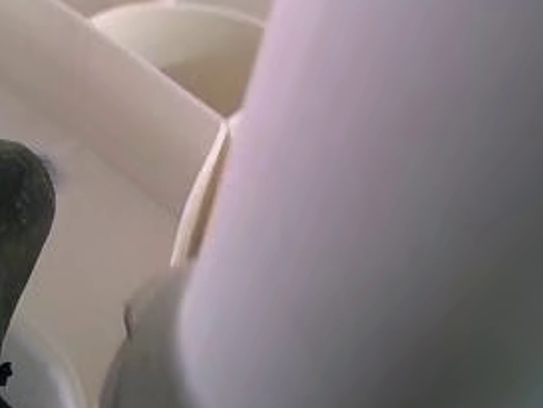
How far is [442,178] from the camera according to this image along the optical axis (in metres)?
0.056

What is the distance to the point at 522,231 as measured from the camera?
0.057 meters

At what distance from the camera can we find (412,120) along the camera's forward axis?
55 millimetres

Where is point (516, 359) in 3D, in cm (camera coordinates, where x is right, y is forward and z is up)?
(1.8, 6.3, -1.1)

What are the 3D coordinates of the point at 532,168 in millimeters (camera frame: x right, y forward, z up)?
(17, 54, 2)

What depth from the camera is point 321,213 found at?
2.42 inches

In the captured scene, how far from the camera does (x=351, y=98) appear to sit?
56 mm

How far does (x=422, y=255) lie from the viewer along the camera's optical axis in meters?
0.060

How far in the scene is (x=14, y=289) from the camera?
0.082 metres

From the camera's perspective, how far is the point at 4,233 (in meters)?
0.079

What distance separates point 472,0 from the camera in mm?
49
